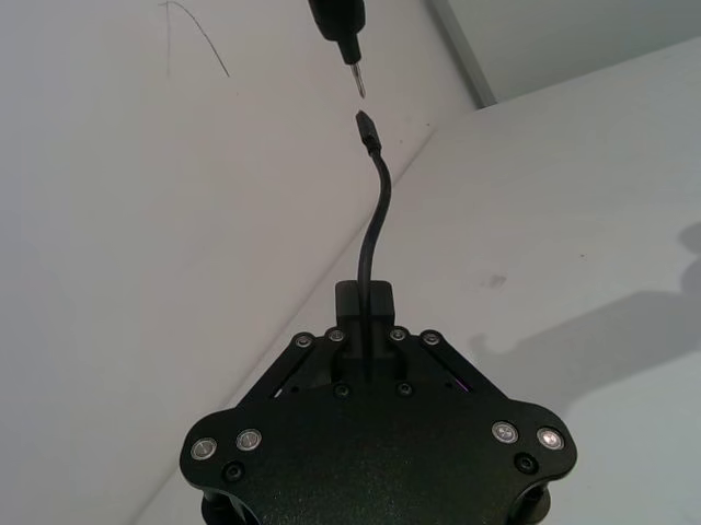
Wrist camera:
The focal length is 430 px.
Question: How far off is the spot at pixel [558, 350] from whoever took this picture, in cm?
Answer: approx. 37.1 centimeters

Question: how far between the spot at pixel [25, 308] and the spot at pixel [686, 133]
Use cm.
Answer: approx. 77.4 centimeters

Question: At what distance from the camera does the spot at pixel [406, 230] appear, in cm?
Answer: approx. 68.2 centimeters

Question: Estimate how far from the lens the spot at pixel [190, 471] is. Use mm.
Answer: approx. 90 millimeters

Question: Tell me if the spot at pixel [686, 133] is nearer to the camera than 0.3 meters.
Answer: no

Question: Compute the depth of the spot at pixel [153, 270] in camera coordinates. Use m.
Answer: approx. 0.490 meters

